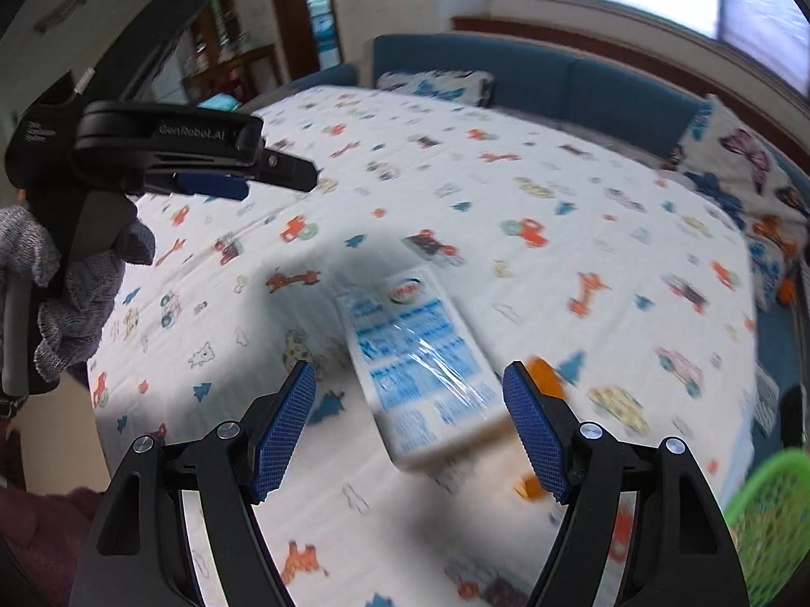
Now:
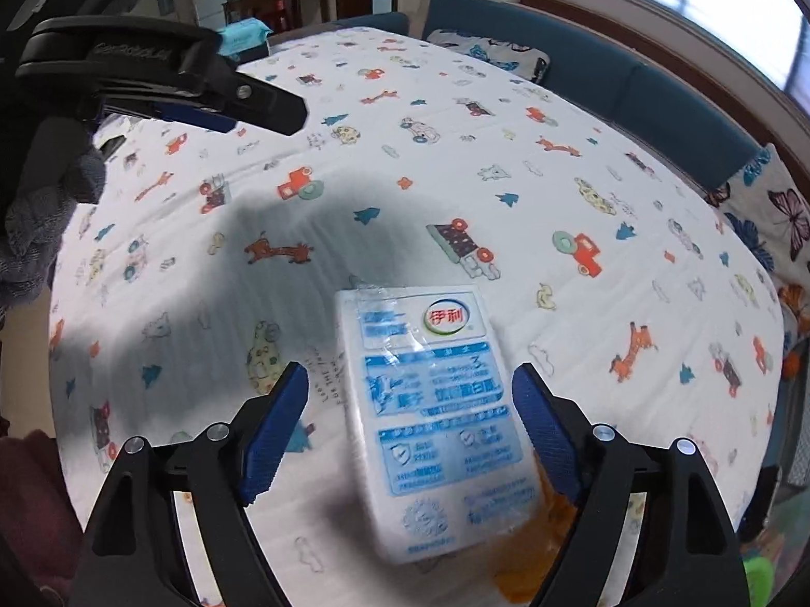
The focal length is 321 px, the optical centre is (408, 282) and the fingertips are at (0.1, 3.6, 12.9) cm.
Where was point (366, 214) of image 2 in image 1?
[354, 240]
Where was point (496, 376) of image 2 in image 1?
[450, 321]
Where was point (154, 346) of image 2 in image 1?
[202, 369]
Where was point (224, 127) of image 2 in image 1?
[242, 194]
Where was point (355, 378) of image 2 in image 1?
[354, 348]
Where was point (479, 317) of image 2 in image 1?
[433, 286]
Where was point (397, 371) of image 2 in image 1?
[379, 335]
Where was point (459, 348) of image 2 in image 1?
[419, 309]
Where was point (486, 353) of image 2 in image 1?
[440, 307]
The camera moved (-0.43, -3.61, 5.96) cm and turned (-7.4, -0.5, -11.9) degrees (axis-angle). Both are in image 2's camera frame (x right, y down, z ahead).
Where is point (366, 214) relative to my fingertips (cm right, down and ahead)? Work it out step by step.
Same point in image 1: (354, 240)
Lens distortion: small
Corrected for the turn = (354, 240) rotated by (7.4, 0.5, 11.9) degrees = (370, 187)
Parallax in y = 187 - 214 = -27 px
Pixels from centre = 187 - 282 = -95 px
Depth = (focal length × move down - pixels from centre × move ahead) / parallax = (321 × (-3.61) - (-95) × 5.96) / (-27) = (-1158.81 - (-566.2)) / (-27) = -592.61 / (-27) = 21.9 cm
Right of the camera ≈ -3.0 cm
Down from the camera ≈ -4.8 cm
Offset = (right, down, depth) - fingertips = (-3.0, -4.8, 21.9) - (0.1, 3.6, 12.9) = (-3.1, -8.4, 9.0) cm
Between the fingers? no
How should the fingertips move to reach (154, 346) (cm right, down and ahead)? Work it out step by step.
Same point in image 1: (202, 369)
Lens distortion: too large to triangulate
Depth by eye ≈ 16.0 cm
Right of the camera ≈ -16.9 cm
Down from the camera ≈ 4.3 cm
Offset = (right, down, depth) - fingertips = (-16.9, 4.3, 16.0) - (0.1, 3.6, 12.9) = (-17.0, 0.7, 3.1) cm
Between the fingers? no
